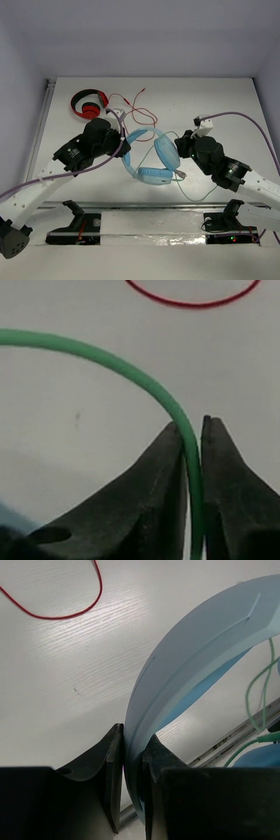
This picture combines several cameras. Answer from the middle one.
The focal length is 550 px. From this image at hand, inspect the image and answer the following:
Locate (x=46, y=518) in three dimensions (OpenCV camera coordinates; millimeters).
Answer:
(-64, 68, 402)

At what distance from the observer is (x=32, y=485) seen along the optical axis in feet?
1.357

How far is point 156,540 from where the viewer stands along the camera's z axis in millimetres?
74

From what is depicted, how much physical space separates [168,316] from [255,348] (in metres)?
0.073

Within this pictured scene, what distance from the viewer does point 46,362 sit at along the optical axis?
0.435 meters

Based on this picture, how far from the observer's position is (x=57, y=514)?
0.400 m

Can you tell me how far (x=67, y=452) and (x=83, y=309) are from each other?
4.42 inches

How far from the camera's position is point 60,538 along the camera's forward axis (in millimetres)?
76

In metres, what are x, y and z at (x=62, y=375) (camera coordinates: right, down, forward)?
(-0.057, -0.035, 0.426)

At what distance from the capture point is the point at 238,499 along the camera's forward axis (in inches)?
3.54

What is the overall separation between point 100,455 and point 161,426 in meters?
0.049

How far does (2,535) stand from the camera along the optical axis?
36 mm

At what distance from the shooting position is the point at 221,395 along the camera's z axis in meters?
0.368

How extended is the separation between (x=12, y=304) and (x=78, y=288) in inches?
2.39

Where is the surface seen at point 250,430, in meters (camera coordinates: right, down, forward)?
(0.072, 0.007, 0.354)

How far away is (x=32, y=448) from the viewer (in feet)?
1.383

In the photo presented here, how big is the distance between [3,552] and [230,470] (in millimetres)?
73

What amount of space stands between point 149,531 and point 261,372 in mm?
294
